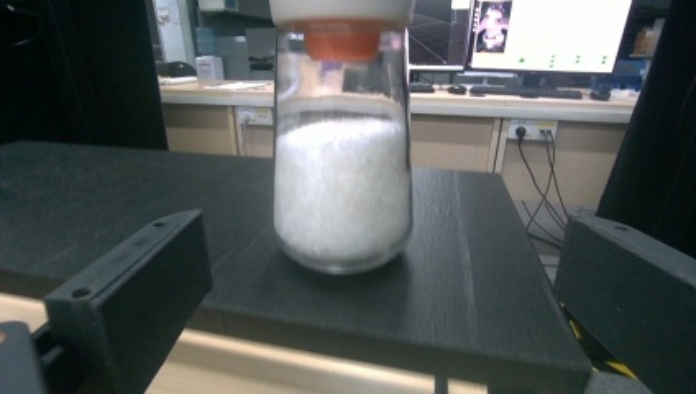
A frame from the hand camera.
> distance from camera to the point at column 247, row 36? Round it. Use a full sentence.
The depth at the point at column 247, row 36 is 521 centimeters.
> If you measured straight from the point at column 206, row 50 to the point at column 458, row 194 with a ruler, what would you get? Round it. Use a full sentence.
The estimated distance from the point at column 458, row 194 to the point at column 206, row 50 is 586 centimeters.
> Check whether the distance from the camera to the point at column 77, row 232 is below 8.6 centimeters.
no
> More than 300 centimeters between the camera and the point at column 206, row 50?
yes
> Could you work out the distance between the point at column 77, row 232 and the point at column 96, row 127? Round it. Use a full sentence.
The direct distance between the point at column 77, row 232 and the point at column 96, row 127 works out to 149 centimeters.
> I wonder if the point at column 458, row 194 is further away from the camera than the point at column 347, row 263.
yes
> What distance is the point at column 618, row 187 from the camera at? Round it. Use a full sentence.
The estimated depth of the point at column 618, row 187 from the camera is 101 centimeters.
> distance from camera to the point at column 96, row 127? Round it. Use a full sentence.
The depth of the point at column 96, row 127 is 137 centimeters.
